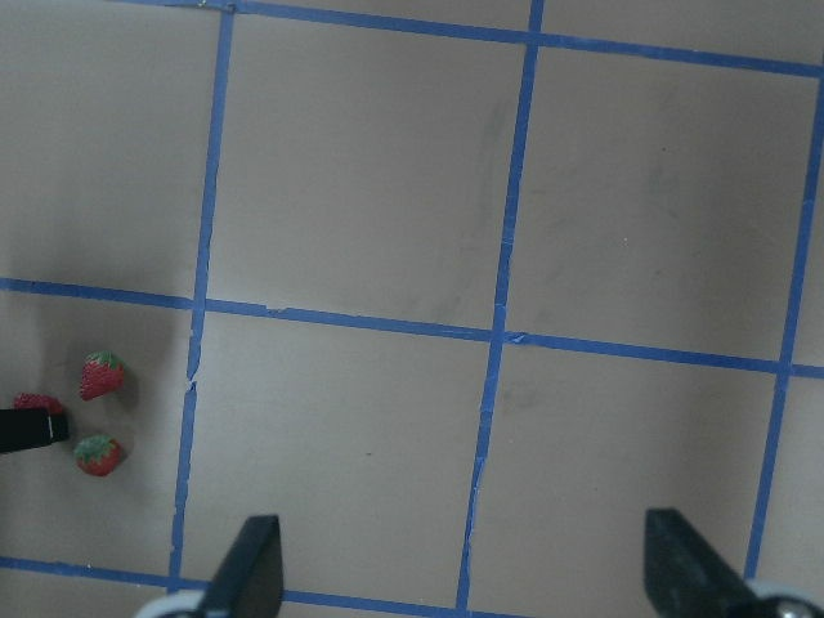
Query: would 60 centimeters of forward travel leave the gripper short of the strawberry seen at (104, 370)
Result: no
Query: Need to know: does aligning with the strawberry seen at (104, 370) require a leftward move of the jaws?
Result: yes
